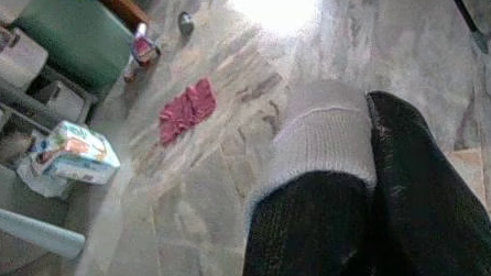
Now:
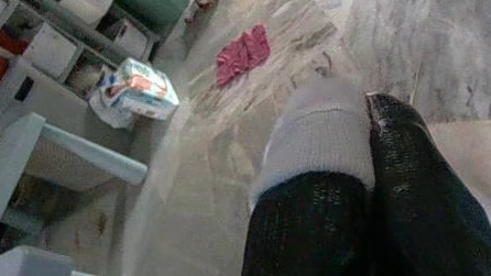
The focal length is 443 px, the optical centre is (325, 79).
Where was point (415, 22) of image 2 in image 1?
[358, 66]
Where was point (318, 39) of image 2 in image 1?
[264, 88]
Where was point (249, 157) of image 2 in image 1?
[199, 214]
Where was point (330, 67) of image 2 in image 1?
[277, 115]
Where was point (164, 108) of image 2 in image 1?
[103, 171]
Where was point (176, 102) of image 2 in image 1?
[117, 164]
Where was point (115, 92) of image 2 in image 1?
[47, 158]
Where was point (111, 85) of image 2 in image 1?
[43, 150]
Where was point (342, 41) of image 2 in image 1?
[288, 89]
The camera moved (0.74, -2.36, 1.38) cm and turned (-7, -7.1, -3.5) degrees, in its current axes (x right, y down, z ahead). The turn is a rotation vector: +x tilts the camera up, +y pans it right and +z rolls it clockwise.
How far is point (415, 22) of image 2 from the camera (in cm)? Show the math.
Same point in image 1: (358, 66)
Lens distortion: small
With the camera's turn undone = (358, 66) rotated by (7, 7.1, 3.5) degrees = (417, 14)
Shift in y = 14 - 22 = -8 px, too small to triangulate
Estimated depth ≈ 127.4 cm
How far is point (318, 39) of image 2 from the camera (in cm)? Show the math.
Same point in image 1: (264, 88)
Lens distortion: small
With the camera's turn undone = (264, 88) rotated by (7, 7.1, 3.5) degrees = (320, 32)
Shift in y = 32 - 39 = -7 px, too small to triangulate
Estimated depth ≈ 148.8 cm
